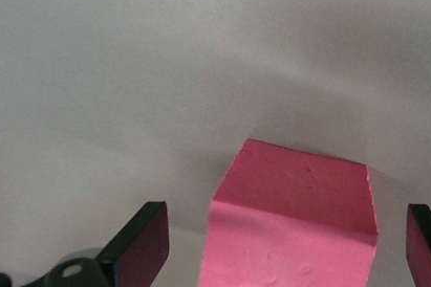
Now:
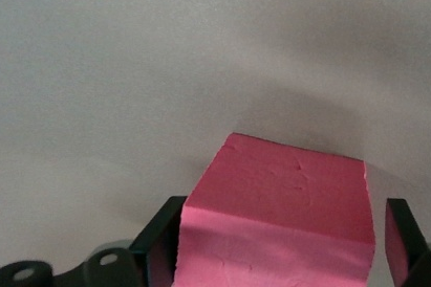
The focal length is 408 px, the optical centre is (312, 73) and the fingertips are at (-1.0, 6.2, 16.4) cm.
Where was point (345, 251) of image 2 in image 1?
[351, 242]
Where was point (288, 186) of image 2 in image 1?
[301, 186]
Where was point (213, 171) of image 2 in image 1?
[234, 171]
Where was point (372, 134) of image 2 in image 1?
[375, 141]
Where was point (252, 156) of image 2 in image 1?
[267, 159]
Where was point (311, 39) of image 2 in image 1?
[321, 55]
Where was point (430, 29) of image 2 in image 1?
[427, 48]
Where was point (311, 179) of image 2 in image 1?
[320, 180]
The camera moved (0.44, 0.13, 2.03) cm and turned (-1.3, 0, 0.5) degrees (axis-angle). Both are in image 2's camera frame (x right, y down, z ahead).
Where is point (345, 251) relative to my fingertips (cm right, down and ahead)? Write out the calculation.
Match in image 1: (351, 242)
Lens distortion: small
Corrected for the turn = (351, 242) rotated by (1.3, 0, -0.5) degrees = (352, 231)
Disparity in y = 231 − 251 = -20 px
Pixels from centre = 231 − 73 = 158 px
Depth = (focal length × move down − pixels from centre × move ahead) / disparity = (408 × 0.13 − 158 × 2.03) / (-20) = (53.04 − 320.74) / (-20) = -267.7 / (-20) = 13.4 cm
Right of the camera = (x − centre x) × depth / focal length = (345 − 312) × 13.4 / 408 = 1.1 cm
Down from the camera = (y − centre y) × depth / focal length = (251 − 73) × 13.4 / 408 = 5.8 cm
From the fingertips = (right, down, depth) − fingertips = (1.1, 5.8, 13.4) − (-1.0, 6.2, 16.4) = (2.1, -0.4, -3.0) cm
Is that point where the fingertips would close? maybe
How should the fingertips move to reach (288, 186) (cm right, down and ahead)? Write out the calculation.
Match in image 1: (301, 186)
Lens distortion: small
Corrected for the turn = (301, 186) rotated by (1.3, 0, -0.5) degrees = (302, 176)
Disparity in x = 302 − 288 = 14 px
Pixels from centre = 302 − 312 = -10 px
Depth = (focal length × move right − pixels from centre × move ahead) / disparity = (408 × 0.44 − (-10) × 2.03) / 14 = (179.52 − (-20.3)) / 14 = 199.82 / 14 = 14.3 cm
Right of the camera = (x − centre x) × depth / focal length = (288 − 312) × 14.3 / 408 = -0.8 cm
Down from the camera = (y − centre y) × depth / focal length = (186 − 73) × 14.3 / 408 = 4.0 cm
From the fingertips = (right, down, depth) − fingertips = (-0.8, 4.0, 14.3) − (-1.0, 6.2, 16.4) = (0.2, -2.2, -2.1) cm
Is that point where the fingertips would close? no
